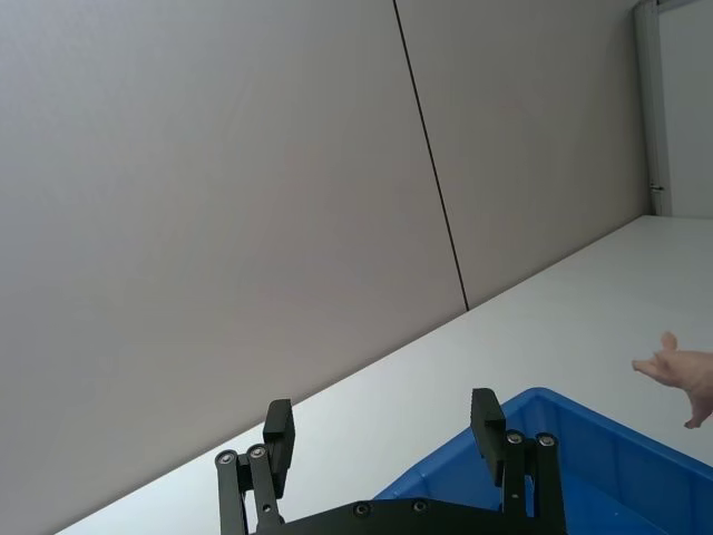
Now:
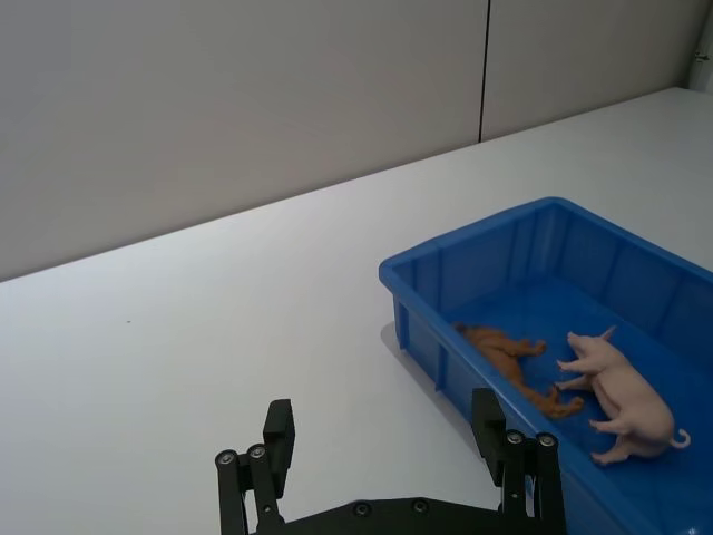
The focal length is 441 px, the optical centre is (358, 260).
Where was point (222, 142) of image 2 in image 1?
[212, 374]
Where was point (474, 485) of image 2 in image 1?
out of view
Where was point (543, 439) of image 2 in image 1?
on the gripper
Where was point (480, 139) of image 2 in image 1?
[468, 306]
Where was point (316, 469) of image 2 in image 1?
out of view
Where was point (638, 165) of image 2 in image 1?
[629, 308]
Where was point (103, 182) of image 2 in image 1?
[98, 440]
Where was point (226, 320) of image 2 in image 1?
out of view
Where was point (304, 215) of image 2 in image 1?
[301, 431]
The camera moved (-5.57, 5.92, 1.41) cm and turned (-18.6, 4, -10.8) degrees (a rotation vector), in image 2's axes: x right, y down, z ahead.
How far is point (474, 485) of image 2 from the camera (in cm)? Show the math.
Match in image 1: out of view, so can't triangulate
Depth: about 25.3 cm
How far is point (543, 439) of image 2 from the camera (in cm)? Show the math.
Match in image 1: it moves with the camera, so can't triangulate
Depth: about 15.1 cm
